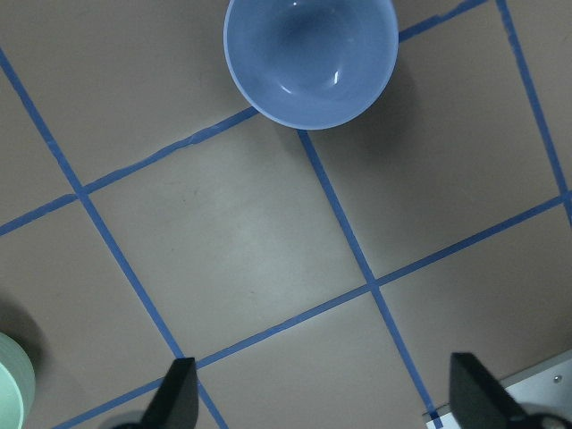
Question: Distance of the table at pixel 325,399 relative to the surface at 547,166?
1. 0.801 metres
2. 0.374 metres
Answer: 2.

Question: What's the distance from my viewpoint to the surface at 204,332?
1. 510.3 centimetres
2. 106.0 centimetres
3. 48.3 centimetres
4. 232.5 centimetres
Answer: 3.

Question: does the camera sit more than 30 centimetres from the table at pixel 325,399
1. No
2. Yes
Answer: 2.

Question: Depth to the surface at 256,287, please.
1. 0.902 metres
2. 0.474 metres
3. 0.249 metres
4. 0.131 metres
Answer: 2.

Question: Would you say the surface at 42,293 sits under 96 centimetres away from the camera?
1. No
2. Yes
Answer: 2.

